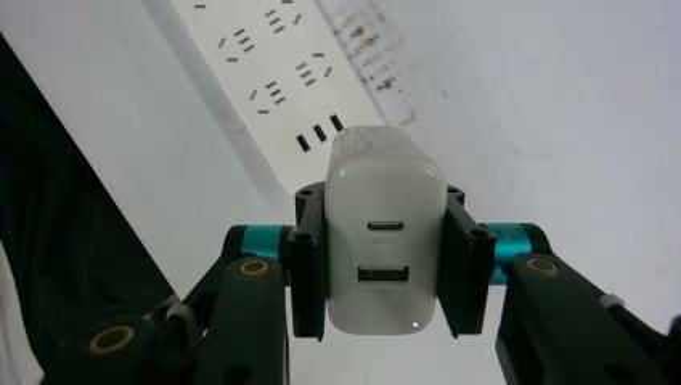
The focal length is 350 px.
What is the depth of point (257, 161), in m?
0.283
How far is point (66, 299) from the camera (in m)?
0.322
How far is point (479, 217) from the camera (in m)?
0.287
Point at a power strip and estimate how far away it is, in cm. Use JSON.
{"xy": [265, 42], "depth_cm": 24.5}
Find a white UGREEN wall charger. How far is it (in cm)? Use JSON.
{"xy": [386, 186], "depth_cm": 8.8}
